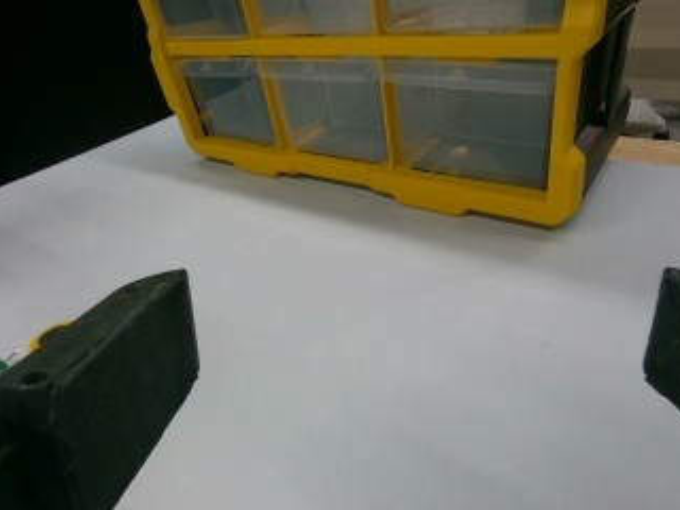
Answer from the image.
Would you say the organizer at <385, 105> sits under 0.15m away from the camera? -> No.
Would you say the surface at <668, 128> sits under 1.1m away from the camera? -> No.
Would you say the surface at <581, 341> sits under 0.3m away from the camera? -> Yes.
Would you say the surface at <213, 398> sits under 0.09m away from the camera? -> No.
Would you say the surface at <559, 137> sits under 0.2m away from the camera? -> No.
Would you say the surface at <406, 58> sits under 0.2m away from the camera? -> No.
